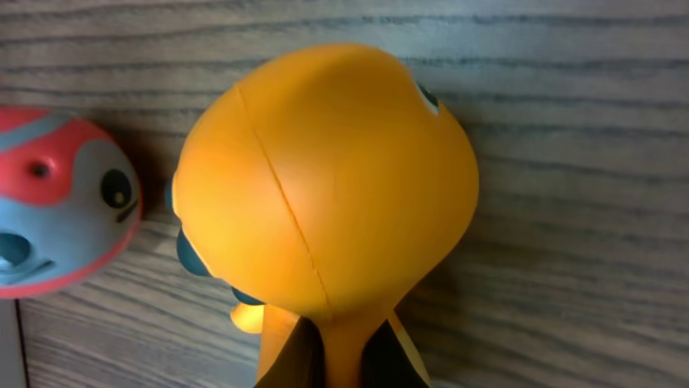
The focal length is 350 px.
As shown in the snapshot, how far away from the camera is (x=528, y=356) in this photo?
0.118m

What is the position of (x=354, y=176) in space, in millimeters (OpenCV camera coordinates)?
(3, -3, 68)

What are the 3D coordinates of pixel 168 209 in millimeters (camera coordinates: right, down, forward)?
(-68, 7, 136)

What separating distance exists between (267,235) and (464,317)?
8.4 centimetres

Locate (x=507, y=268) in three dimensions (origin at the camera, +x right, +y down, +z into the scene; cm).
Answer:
(5.4, 2.5, 11.4)

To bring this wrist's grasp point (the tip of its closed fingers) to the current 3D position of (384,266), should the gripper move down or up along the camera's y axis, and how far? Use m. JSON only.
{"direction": "up", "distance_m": 0.020}

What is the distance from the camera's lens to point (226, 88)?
0.121 m

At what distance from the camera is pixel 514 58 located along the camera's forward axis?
0.330 ft

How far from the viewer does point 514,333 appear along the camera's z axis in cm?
11.8

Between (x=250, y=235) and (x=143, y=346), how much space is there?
0.126 meters

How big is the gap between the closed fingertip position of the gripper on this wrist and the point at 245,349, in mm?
69

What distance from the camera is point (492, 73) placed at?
103mm

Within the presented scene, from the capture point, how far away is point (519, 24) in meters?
0.099

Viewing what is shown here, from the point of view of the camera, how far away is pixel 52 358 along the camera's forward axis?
0.557 ft

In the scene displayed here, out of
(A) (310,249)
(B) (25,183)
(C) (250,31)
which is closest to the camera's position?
(A) (310,249)

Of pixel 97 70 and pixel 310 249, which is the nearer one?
pixel 310 249

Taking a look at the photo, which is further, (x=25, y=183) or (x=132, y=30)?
(x=132, y=30)

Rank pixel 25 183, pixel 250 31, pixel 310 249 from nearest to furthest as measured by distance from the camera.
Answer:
pixel 310 249 < pixel 25 183 < pixel 250 31

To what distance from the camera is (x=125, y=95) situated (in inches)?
5.13

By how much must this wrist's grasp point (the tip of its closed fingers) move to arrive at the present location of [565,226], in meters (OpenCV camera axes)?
(0.070, -0.024, 0.012)

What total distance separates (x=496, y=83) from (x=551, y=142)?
0.024 m

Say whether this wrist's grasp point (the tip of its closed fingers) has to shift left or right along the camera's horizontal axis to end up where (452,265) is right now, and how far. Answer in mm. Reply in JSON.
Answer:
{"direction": "right", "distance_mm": 38}

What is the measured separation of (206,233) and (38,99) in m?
0.122

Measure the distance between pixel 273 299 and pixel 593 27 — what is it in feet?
0.359

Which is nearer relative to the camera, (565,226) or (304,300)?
(304,300)

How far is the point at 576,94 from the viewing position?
99mm

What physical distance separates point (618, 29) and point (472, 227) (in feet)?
0.221
